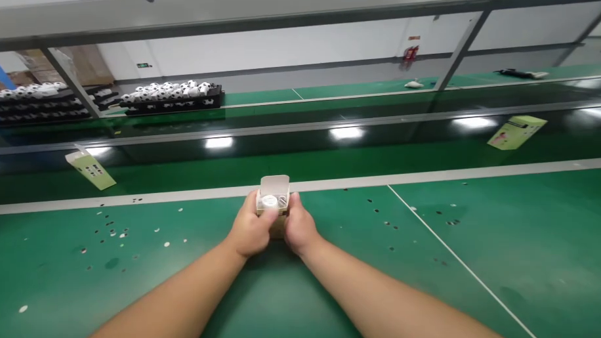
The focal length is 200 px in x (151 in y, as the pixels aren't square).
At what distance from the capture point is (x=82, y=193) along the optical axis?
37.45 inches

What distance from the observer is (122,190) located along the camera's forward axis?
3.851 feet

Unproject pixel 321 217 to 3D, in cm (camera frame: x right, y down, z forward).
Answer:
(4.2, 13.8, 48.8)

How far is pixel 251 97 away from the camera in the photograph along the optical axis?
49.71 inches

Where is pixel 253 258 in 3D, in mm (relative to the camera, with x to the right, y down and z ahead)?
(-89, 218, 397)

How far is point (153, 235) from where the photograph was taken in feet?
1.323

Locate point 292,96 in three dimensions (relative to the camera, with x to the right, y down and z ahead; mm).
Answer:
(-45, -609, 1264)

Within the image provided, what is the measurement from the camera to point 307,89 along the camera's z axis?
131.7 cm

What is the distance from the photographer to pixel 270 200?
0.360 metres

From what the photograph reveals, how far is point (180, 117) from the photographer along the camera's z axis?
107.1cm

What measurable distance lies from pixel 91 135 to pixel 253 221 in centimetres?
145.7

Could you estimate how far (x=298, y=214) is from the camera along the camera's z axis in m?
0.352

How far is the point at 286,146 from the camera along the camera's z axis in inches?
65.88
